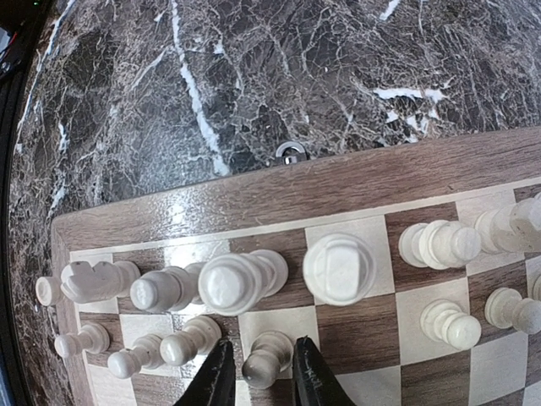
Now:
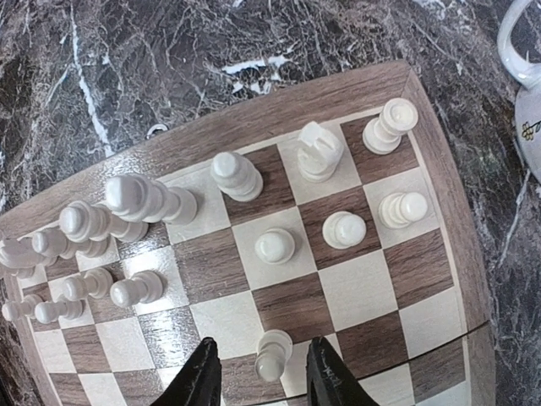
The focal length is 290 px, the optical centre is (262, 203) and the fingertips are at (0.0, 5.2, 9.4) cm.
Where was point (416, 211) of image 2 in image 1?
out of view
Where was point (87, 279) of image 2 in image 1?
[192, 334]
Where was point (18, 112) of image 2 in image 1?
[92, 91]
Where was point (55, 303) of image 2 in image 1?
[134, 350]
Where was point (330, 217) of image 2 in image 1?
[495, 293]
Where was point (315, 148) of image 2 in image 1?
[539, 233]
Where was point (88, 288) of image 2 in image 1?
[195, 345]
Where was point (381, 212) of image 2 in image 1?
[535, 290]
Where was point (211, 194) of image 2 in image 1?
[378, 250]
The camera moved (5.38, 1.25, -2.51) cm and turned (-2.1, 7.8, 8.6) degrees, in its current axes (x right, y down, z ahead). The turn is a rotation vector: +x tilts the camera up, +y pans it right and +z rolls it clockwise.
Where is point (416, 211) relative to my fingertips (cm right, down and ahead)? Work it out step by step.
In image 1: out of view, so can't triangulate
Estimated depth ≈ 9.4 cm
Right of the camera ≈ 5.5 cm
Down from the camera ≈ 0.3 cm
Offset = (right, down, depth) − fingertips = (5.5, 0.3, 9.4) − (0.0, 5.2, 9.4) = (5.5, -4.9, 0.0) cm
Between the fingers? no
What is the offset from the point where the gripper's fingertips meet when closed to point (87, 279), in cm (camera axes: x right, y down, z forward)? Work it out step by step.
In image 1: (192, 334)
Lens distortion: too large to triangulate
Estimated depth ≈ 11.9 cm
Right of the camera ≈ -8.4 cm
Down from the camera ≈ 3.6 cm
Offset = (right, down, depth) − fingertips = (-8.4, 3.6, 11.9) − (0.0, 5.2, 9.4) = (-8.4, -1.6, 2.5) cm
Between the fingers? no
